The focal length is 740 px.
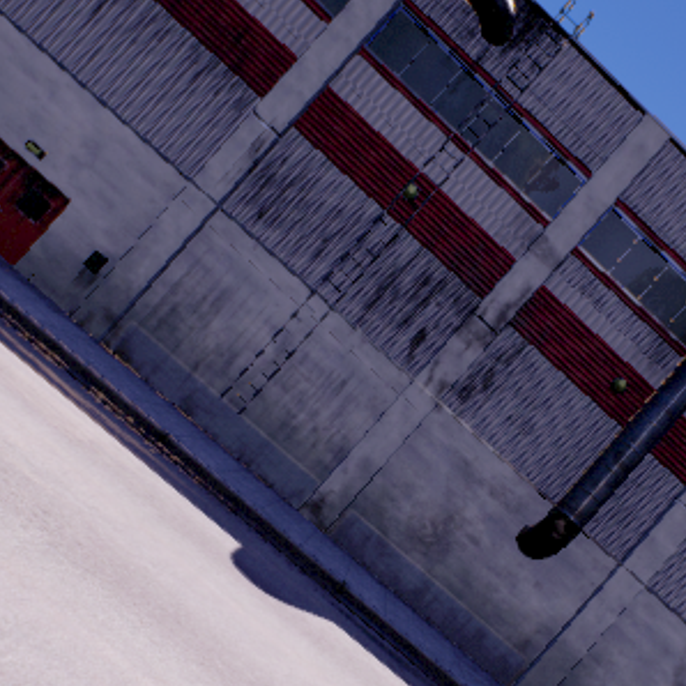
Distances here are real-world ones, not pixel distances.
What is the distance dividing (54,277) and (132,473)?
10.8 metres

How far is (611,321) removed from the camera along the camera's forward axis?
20904 mm

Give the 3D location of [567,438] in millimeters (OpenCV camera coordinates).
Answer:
(6498, 2737, 20462)

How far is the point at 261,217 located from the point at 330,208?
1911 mm

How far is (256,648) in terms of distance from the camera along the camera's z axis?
9343 mm

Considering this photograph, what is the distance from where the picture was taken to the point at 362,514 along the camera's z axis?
20.5 m

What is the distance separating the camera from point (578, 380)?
20703mm

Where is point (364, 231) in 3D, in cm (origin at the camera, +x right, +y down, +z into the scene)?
(76, -292, 2173)

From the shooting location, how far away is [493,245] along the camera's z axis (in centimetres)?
2146

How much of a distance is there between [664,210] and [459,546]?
37.1 ft

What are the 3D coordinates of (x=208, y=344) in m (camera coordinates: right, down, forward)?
(-3.58, 0.21, 21.51)

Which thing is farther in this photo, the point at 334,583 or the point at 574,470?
the point at 574,470

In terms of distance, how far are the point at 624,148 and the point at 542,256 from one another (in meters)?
3.84

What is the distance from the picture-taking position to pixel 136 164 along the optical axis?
22387mm

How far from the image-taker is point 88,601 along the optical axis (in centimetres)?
734

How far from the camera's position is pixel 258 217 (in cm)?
2197

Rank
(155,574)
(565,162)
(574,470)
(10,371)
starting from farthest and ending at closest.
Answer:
(565,162), (574,470), (10,371), (155,574)

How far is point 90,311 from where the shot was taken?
2162 centimetres

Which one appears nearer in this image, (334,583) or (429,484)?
(334,583)

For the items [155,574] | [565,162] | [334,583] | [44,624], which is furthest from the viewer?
[565,162]

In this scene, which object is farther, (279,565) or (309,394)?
(309,394)

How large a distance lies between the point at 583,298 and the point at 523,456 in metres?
4.85

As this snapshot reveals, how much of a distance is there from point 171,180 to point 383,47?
6928mm
